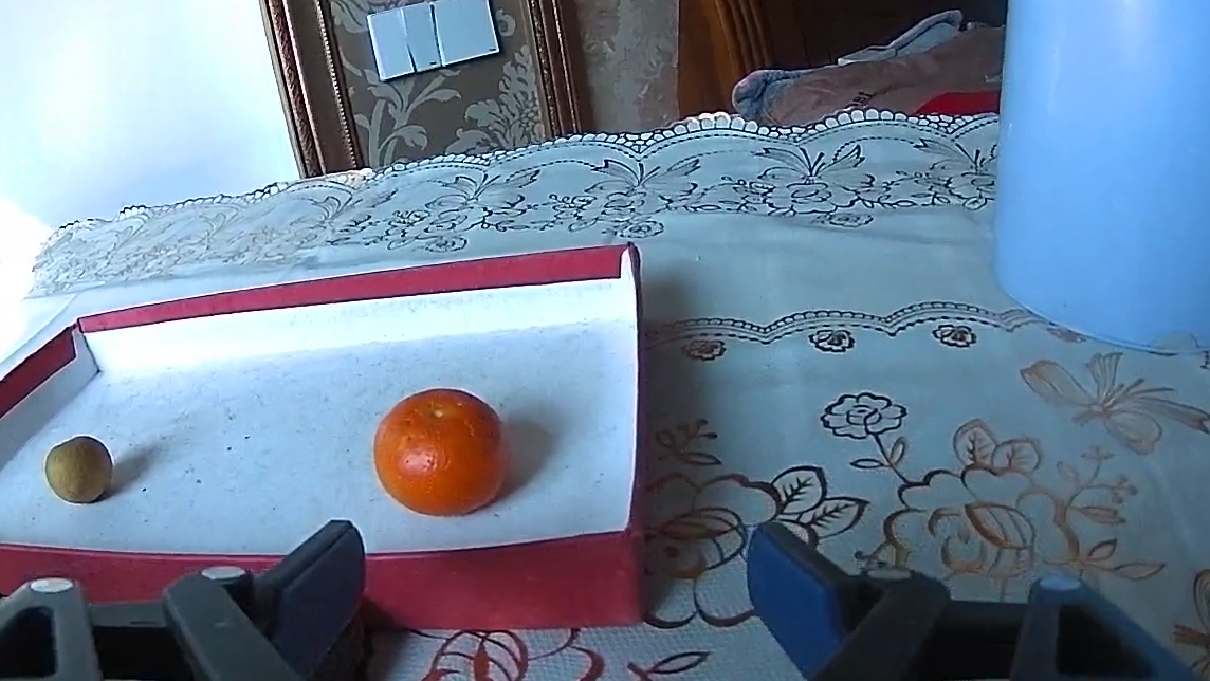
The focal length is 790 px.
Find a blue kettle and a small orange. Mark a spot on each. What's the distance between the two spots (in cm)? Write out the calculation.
Blue kettle: at (1146, 157), depth ≈ 24.2 cm
Small orange: at (440, 453), depth ≈ 23.5 cm
Gap across the image ≈ 28.9 cm
Depth gap = 24.2 - 23.5 = 0.7 cm
Total distance = sqrt(gap across the image^2 + depth gap^2) = sqrt(28.9^2 + 0.7^2) = 28.9 cm
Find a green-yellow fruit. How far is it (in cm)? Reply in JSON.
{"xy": [81, 466], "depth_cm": 27.6}
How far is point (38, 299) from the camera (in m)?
0.56
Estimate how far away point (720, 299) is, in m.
0.36
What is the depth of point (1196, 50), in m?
0.21
